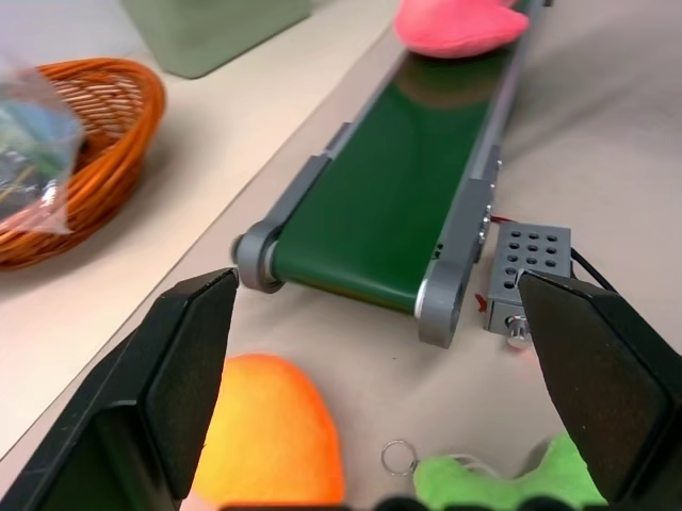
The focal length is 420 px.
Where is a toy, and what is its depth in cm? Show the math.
Location: (459, 25)
Opposite edges: (393, 29), (526, 29)
Size in pixels = 526 - 393 = 133 px
True size ≈ 9.7 cm
Depth = focal length · true size / size in pixels = 420 · 9.7 / 133 = 30.6 cm
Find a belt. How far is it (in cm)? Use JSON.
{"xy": [393, 203], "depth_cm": 22.5}
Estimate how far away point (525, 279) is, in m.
0.10
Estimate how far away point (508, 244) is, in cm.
23.7
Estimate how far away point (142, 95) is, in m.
0.38
